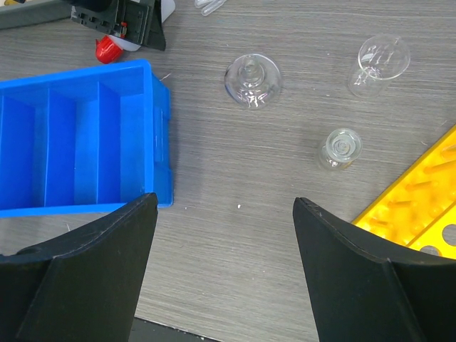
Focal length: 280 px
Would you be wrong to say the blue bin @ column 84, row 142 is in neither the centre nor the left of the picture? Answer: yes
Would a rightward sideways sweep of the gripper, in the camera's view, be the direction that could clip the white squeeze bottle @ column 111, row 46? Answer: no
